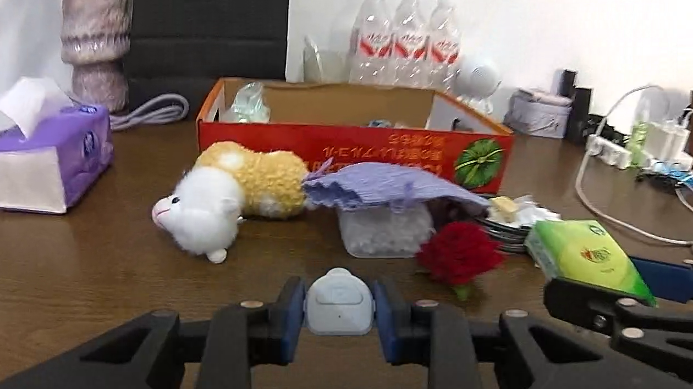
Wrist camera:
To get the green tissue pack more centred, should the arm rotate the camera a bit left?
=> no
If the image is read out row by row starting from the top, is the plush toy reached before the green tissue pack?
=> yes
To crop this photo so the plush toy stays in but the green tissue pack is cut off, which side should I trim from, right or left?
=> right
